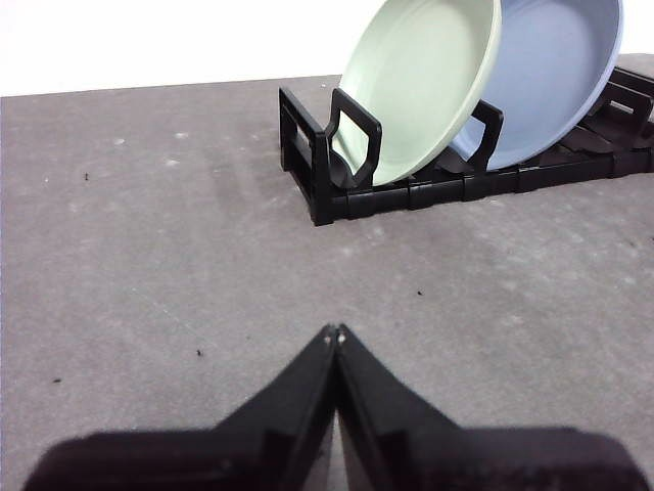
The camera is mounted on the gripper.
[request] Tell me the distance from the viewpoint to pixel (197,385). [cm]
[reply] About 24.9 cm.
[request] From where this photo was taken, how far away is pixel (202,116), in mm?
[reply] About 572 mm.
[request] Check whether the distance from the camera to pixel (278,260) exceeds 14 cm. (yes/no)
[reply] yes
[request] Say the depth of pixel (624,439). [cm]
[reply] Approximately 23.1 cm.
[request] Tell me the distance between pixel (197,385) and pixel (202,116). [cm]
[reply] Straight line: 40.9 cm.
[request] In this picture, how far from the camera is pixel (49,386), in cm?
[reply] I'd estimate 24.6 cm.
